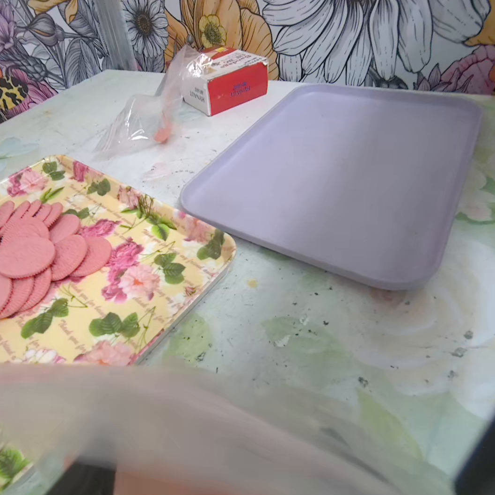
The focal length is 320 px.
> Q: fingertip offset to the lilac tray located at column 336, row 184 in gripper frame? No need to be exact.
Right: 11 centimetres / up: 2 centimetres / forward: 24 centimetres
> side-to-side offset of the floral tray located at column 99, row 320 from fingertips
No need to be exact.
Left: 9 centimetres
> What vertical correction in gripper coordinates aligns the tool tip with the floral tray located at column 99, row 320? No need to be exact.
Down: 4 centimetres
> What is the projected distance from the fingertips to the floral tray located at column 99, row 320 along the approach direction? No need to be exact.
Approx. 13 centimetres
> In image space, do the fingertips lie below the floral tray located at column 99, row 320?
Yes
